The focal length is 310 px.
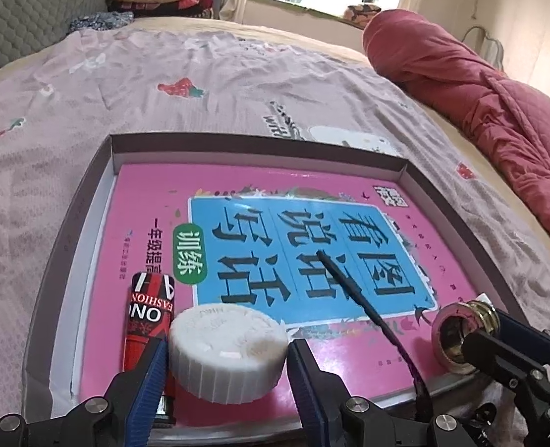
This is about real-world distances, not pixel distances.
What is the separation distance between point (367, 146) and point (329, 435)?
40.2 cm

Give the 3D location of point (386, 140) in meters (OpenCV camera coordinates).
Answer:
(0.182, -0.136, 0.460)

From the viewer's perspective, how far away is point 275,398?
12.4 centimetres

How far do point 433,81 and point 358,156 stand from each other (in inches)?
32.83

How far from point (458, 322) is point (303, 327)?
0.10 meters

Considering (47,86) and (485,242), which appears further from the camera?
(47,86)

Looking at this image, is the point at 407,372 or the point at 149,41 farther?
the point at 149,41

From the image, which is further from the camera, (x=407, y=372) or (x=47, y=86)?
(x=47, y=86)

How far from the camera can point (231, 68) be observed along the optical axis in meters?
0.52

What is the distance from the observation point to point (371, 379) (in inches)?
5.63

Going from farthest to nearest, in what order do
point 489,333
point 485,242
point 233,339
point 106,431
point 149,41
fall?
point 149,41, point 485,242, point 489,333, point 233,339, point 106,431

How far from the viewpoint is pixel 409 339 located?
168mm

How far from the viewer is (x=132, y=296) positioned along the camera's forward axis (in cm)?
13.7

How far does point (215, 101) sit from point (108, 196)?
0.826 ft

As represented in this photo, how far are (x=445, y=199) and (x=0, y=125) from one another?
510mm

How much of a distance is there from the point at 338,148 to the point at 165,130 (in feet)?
0.61

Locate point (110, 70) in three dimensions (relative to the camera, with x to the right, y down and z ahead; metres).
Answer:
(-0.273, -0.284, 0.436)

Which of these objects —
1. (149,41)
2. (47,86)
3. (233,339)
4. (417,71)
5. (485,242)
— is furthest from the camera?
(417,71)

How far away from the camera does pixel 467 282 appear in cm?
22.5

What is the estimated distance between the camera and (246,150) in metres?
0.27

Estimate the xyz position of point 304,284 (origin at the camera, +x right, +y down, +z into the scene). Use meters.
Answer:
(0.019, 0.036, 0.182)

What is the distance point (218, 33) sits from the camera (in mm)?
799

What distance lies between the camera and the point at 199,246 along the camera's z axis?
18.7cm
